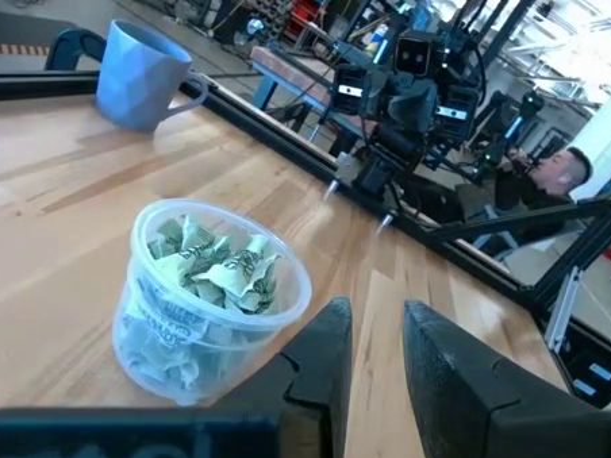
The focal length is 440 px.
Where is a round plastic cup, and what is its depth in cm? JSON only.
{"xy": [175, 331], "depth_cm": 21.0}
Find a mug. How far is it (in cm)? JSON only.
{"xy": [145, 61], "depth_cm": 46.9}
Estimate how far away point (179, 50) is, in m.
0.534
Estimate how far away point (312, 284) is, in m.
0.451
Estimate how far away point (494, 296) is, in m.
0.747
